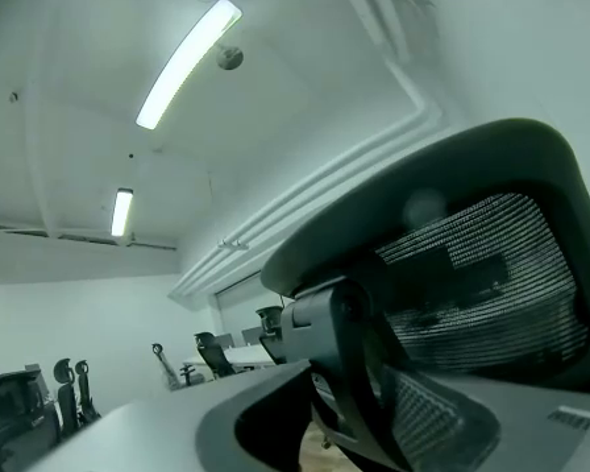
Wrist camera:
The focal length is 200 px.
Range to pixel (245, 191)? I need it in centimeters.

Pixel (245, 191) is at a depth of 283.1 cm.

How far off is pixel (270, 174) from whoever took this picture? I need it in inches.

Pixel (270, 174) is at a depth of 99.7 in.

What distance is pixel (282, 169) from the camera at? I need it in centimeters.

Looking through the camera, pixel (282, 169) is about 240.4 cm away.

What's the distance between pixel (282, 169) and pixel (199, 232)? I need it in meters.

A straight line from pixel (282, 169) to pixel (199, 232) would be 2.177 m long.

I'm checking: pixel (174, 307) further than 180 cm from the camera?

Yes

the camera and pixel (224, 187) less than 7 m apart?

Yes

